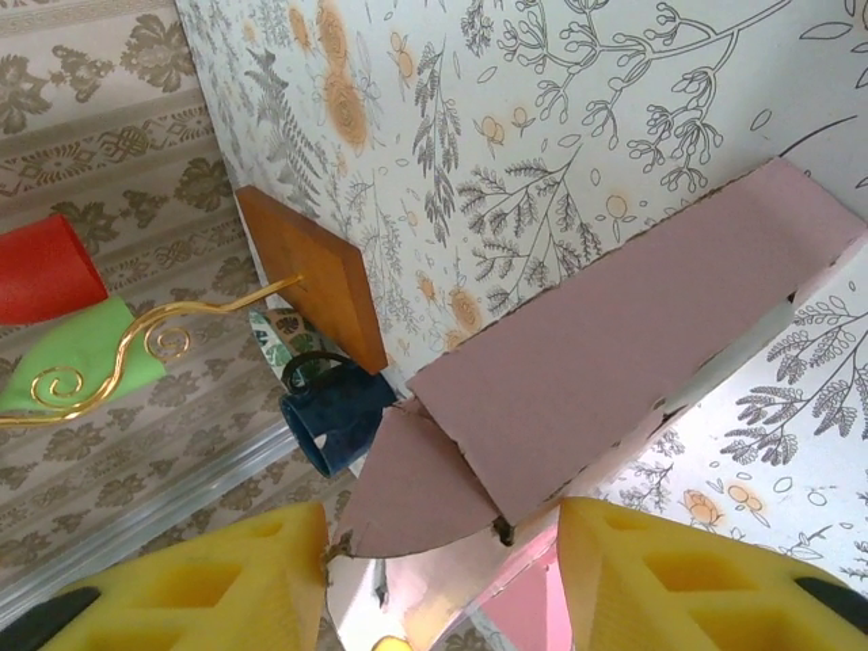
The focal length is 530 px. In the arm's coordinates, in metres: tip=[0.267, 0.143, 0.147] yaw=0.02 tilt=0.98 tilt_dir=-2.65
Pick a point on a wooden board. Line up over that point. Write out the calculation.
Wooden board: at (313, 270)
Where the gripper would land: (444, 526)
Offset right in the image: about -0.308 m
Offset up in the image: about -0.209 m (measured in the arm's xy plane; from this camera angle, the point appears above the landing spot)
Image right, in the arm's axes = (cos(yaw), sin(yaw)) = (cos(0.02), sin(0.02)) = (1.000, 0.020)
Image up, in the arm's axes = (-sin(yaw), cos(yaw)) = (-0.020, 1.000)
Move = offset right * image right + offset up * image up = -0.308 * (1.000, 0.020) + (-0.209) * (-0.020, 1.000) = (-0.304, -0.215) m
Goal = tip + move = (0.267, 0.143) + (-0.304, -0.215) = (-0.037, -0.072) m
Length of the move = sqrt((-0.304)^2 + (-0.215)^2) = 0.372 m
Lined up before the move (within 0.02 m)? 0.372 >= 0.02, so no
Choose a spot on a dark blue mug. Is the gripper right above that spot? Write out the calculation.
Dark blue mug: at (332, 417)
Where the gripper would land: (444, 526)
Offset right in the image: about -0.232 m
Offset up in the image: about -0.303 m (measured in the arm's xy plane; from this camera angle, the point appears above the landing spot)
Image right, in the arm's axes = (cos(yaw), sin(yaw)) = (cos(0.02), sin(0.02)) = (1.000, 0.020)
Image up, in the arm's axes = (-sin(yaw), cos(yaw)) = (-0.020, 1.000)
Move = offset right * image right + offset up * image up = -0.232 * (1.000, 0.020) + (-0.303) * (-0.020, 1.000) = (-0.226, -0.308) m
Goal = tip + move = (0.267, 0.143) + (-0.226, -0.308) = (0.041, -0.165) m
Length of the move = sqrt((-0.226)^2 + (-0.308)^2) = 0.382 m
Lined up (within 0.02 m)? 0.382 >= 0.02, so no
